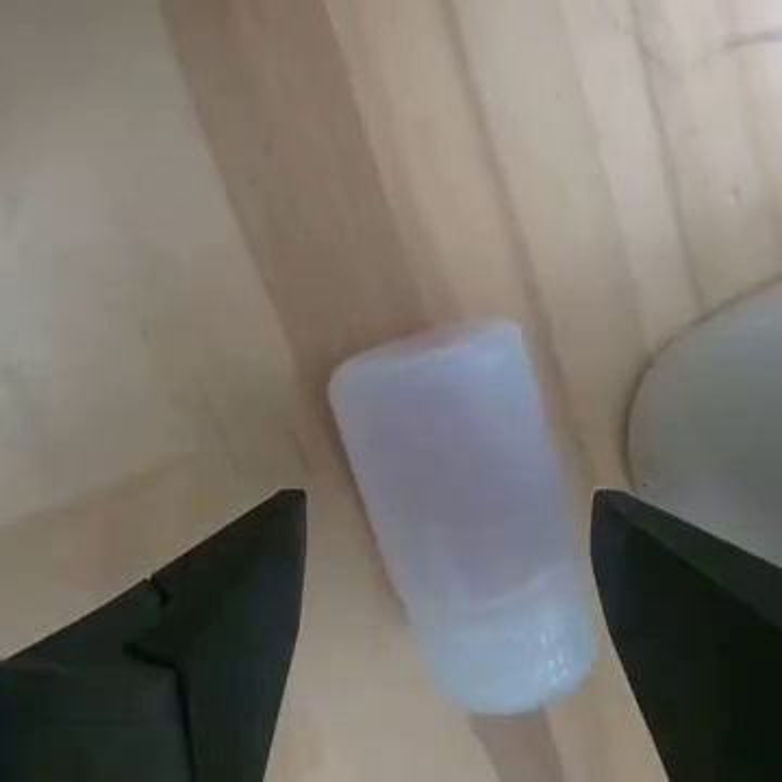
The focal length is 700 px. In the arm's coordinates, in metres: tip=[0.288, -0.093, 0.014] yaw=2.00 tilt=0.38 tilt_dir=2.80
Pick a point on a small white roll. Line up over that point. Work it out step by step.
Small white roll: at (452, 470)
Spot straight below the gripper: (443, 500)
Offset right in the image: about 0.001 m
Offset up in the image: about 0.005 m
Image right, in the arm's axes = (cos(yaw), sin(yaw)) = (cos(2.00), sin(2.00)) = (-0.416, 0.909)
Image up, in the arm's axes = (-sin(yaw), cos(yaw)) = (-0.909, -0.416)
Move = offset right * image right + offset up * image up = 0.001 * (-0.416, 0.909) + 0.005 * (-0.909, -0.416) = (-0.005, -0.001) m
Goal = tip + move = (0.288, -0.093) + (-0.005, -0.001) = (0.283, -0.094) m
Length of the move = sqrt((-0.005)^2 + (-0.001)^2) = 0.005 m
Lined up already (within 0.02 m)? 0.005 < 0.02, so yes
